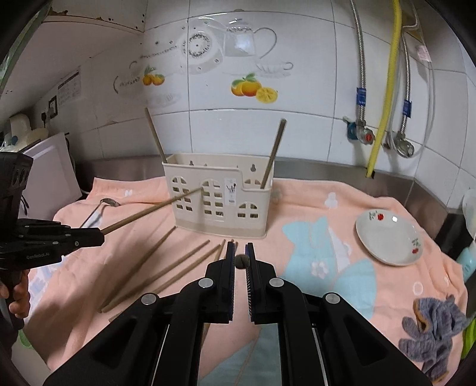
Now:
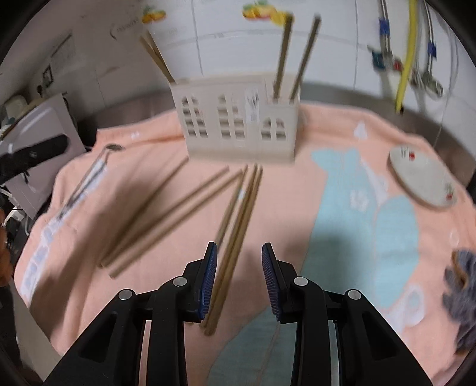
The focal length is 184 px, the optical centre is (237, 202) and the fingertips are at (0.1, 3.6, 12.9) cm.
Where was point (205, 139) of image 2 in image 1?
[190, 214]
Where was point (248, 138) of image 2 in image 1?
[226, 217]
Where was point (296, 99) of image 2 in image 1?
[269, 183]
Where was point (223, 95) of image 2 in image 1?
[206, 181]
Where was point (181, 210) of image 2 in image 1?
[170, 276]
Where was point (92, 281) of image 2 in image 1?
[93, 322]
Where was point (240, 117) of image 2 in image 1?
[220, 200]
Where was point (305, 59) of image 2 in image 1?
[276, 147]
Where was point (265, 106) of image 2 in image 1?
[241, 191]
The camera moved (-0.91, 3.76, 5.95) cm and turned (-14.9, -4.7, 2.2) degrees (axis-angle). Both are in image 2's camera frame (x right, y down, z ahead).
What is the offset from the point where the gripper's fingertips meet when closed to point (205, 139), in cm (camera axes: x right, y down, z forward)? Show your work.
In image 1: (190, 214)
Lens distortion: too large to triangulate
Depth by eye ≈ 28.6 cm
Right of the camera ≈ -5.3 cm
Down from the camera ≈ -10.2 cm
Offset = (right, down, depth) − fingertips = (-5.3, -10.2, 28.6) − (0.1, 3.6, 12.9) = (-5.4, -13.8, 15.7) cm
Would closing now pinch that exact spot? no
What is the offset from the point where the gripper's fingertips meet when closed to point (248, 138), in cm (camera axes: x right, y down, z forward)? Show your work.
In image 1: (226, 217)
Lens distortion: too large to triangulate
Depth by eye ≈ 26.5 cm
Right of the camera ≈ 1.7 cm
Down from the camera ≈ -9.6 cm
Offset = (right, down, depth) − fingertips = (1.7, -9.6, 26.5) − (0.1, 3.6, 12.9) = (1.6, -13.2, 13.6) cm
Would closing now pinch that exact spot? no
